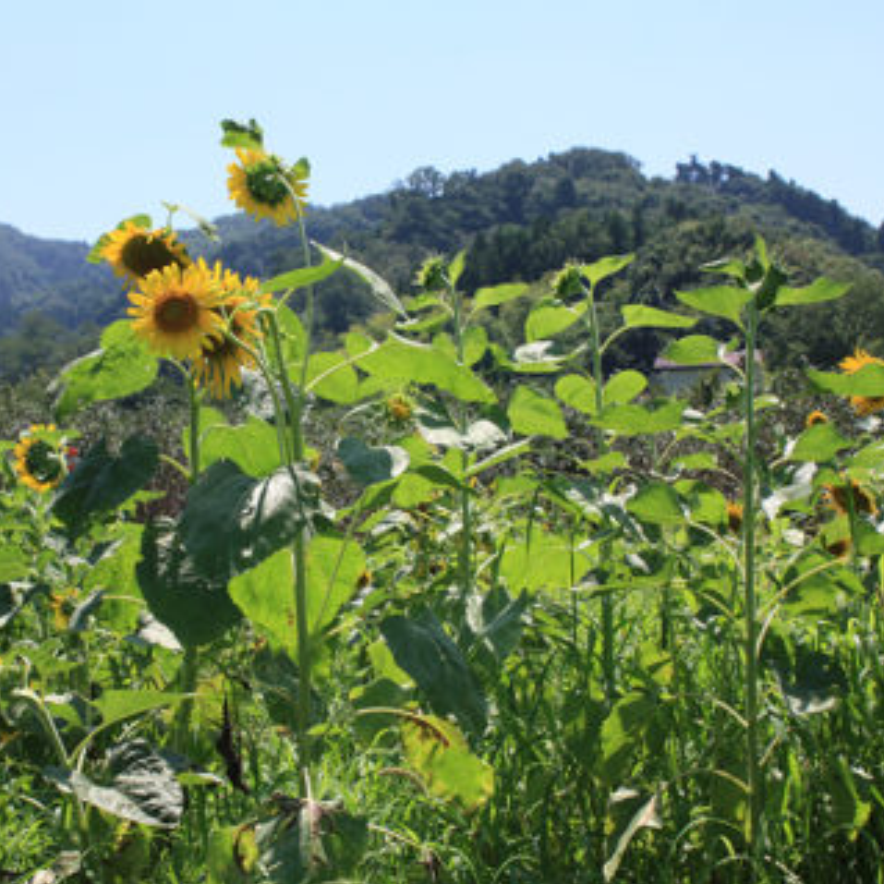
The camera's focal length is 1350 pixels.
Need the thick green stem located at (749, 583)'s length. Report lengths in m.
approx. 1.17m
Not the length, the width: how wide is the thick green stem located at (749, 583) (m)?
approx. 0.02m
